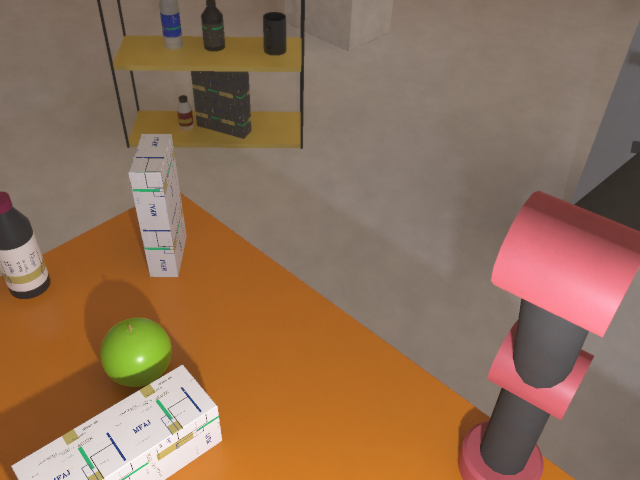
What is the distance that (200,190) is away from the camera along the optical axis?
6.739ft

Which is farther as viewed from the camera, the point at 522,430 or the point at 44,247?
the point at 44,247

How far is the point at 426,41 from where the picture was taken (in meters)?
2.894

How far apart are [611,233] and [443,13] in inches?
118.22

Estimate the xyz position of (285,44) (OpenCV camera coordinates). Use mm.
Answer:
(-112, -634, 2092)

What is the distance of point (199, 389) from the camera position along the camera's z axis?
692mm

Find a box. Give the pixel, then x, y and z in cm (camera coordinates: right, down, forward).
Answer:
(158, 204), at (-20.5, -4.5, 82.0)

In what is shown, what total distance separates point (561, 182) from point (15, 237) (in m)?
1.795

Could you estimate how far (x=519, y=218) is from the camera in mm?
377

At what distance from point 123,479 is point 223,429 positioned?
0.431 feet

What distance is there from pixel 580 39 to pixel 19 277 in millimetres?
2814

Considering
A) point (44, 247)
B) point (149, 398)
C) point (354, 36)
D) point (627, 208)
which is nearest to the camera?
point (627, 208)

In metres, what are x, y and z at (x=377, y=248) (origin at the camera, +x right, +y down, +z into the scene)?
(0.167, 0.025, 1.879)

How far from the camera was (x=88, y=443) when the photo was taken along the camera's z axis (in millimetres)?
641

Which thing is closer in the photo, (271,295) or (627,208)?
(627,208)

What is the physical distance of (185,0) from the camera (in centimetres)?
314.9

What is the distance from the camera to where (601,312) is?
14.08 inches

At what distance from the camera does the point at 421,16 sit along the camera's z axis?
121.74 inches
